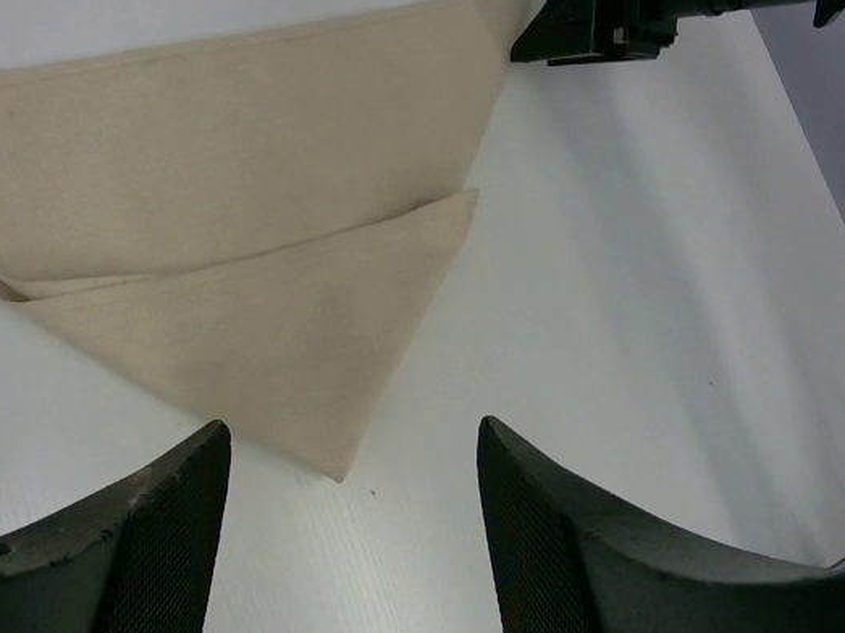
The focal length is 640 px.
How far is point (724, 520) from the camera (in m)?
0.509
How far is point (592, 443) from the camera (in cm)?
48.5
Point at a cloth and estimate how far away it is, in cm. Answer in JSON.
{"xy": [233, 215], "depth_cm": 43.1}
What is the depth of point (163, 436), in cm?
39.1
